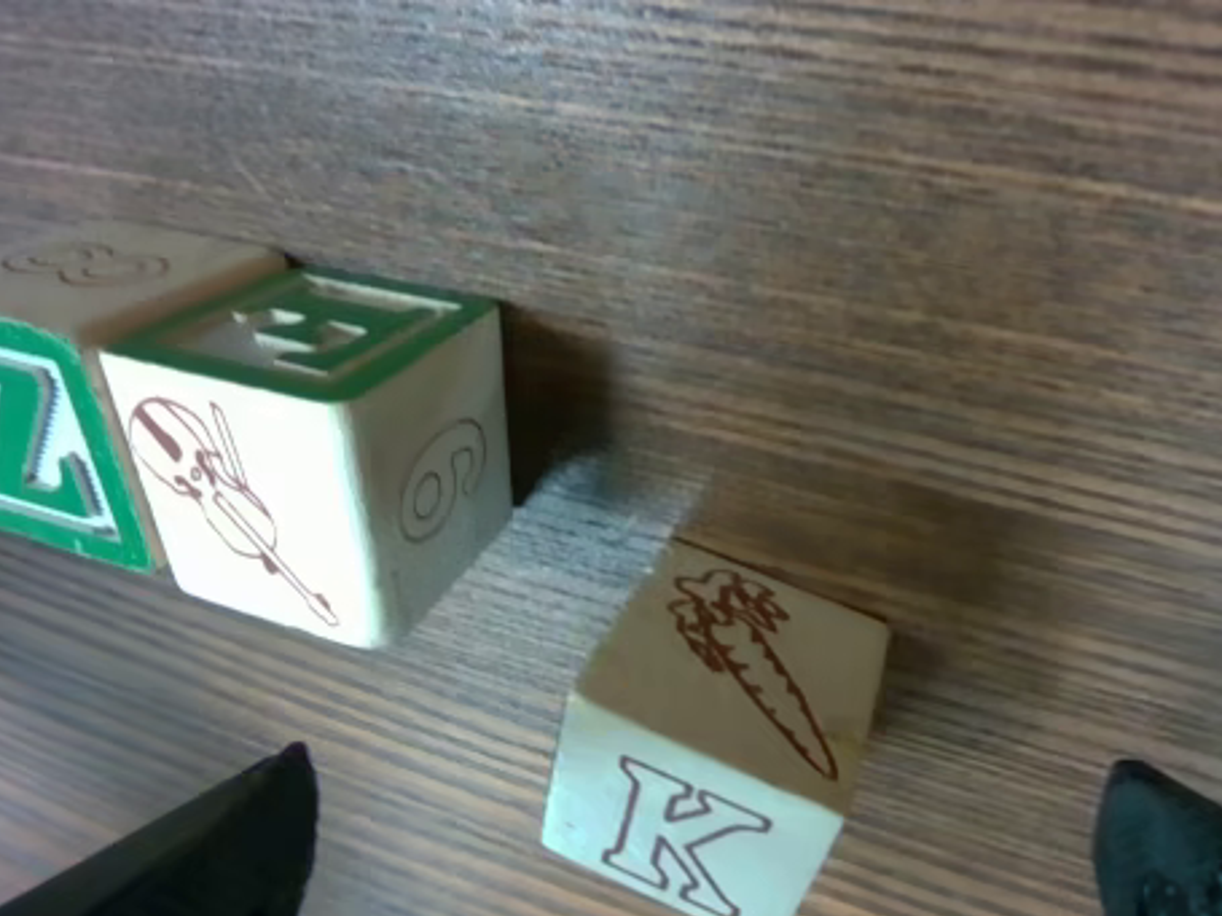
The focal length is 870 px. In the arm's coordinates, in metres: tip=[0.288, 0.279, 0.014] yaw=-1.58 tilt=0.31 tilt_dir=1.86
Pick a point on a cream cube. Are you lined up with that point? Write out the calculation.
Cream cube: at (723, 699)
Going straight down, the gripper lands at: (704, 801)
Offset right in the image ≈ 0.002 m
Offset up in the image ≈ 0.013 m
Image right, in the arm's axes = (cos(yaw), sin(yaw)) = (cos(-1.58), sin(-1.58)) = (-0.009, -1.000)
Image up, in the arm's axes = (-sin(yaw), cos(yaw)) = (1.000, -0.009)
Move = offset right · image right + offset up · image up = 0.002 · (-0.009, -1.000) + 0.013 · (1.000, -0.009) = (0.013, -0.002) m
Goal = tip + move = (0.288, 0.279) + (0.013, -0.002) = (0.301, 0.277) m
Distance to move = √(0.013² + (-0.002)²) = 0.013 m
Lined up (within 0.02 m)? 0.013 < 0.02, so yes
